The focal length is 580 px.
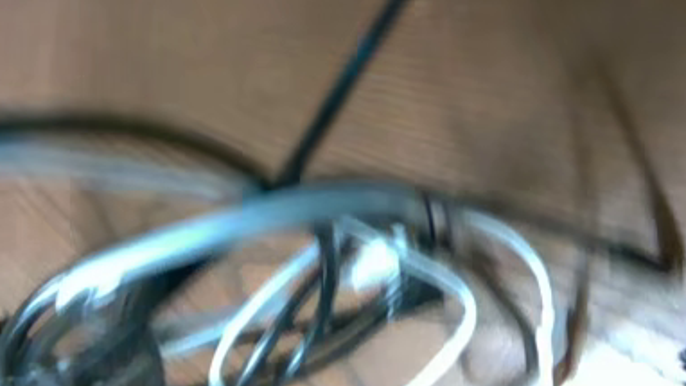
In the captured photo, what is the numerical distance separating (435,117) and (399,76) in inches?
1.17

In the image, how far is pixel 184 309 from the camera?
15.41 inches

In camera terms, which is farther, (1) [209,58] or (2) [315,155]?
(1) [209,58]

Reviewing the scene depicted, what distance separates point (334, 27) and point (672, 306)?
0.205m

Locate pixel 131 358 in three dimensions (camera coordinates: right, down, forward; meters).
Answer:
(-0.029, 0.023, 0.087)

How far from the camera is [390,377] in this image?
0.270 m

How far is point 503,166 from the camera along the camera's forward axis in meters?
0.231

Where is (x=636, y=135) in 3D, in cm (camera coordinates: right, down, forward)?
(10.3, -2.0, 19.4)

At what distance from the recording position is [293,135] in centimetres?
32.3

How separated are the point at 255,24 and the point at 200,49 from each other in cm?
5.9

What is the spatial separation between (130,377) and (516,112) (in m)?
0.182

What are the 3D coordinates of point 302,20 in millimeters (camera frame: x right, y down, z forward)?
(-22, -95, 321)

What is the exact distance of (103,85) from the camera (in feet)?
1.603

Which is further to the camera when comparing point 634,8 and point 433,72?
point 433,72

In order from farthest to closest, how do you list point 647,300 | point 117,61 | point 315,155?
1. point 117,61
2. point 315,155
3. point 647,300

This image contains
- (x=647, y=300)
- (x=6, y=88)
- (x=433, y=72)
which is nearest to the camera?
(x=647, y=300)

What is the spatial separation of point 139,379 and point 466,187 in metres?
0.179

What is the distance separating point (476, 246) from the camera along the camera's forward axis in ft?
0.784

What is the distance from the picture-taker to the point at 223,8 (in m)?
0.374

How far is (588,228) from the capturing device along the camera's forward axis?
206 mm

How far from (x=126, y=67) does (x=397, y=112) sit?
27.6cm

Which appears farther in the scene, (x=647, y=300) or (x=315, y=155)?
(x=315, y=155)

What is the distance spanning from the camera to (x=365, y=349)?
281 millimetres
